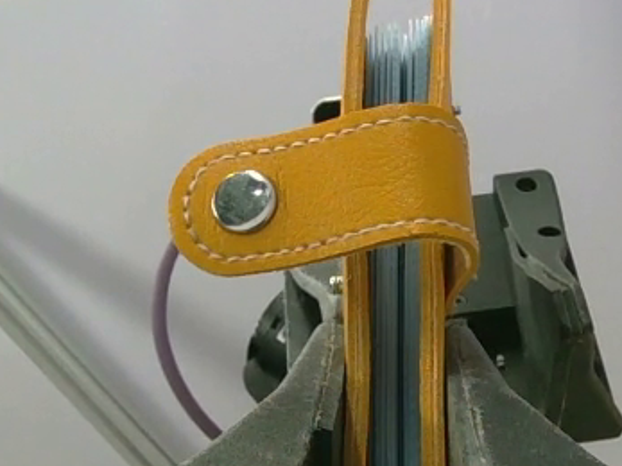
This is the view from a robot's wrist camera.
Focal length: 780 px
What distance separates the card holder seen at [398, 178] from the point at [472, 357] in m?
0.031 metres
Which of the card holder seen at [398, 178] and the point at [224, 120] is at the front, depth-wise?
the card holder seen at [398, 178]
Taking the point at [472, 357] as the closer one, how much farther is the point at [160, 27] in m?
0.670 metres
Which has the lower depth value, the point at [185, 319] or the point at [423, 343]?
the point at [423, 343]
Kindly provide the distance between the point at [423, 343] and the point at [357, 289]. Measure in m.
0.014 metres
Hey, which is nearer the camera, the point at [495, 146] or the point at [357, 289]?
the point at [357, 289]
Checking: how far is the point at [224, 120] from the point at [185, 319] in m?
0.209 metres
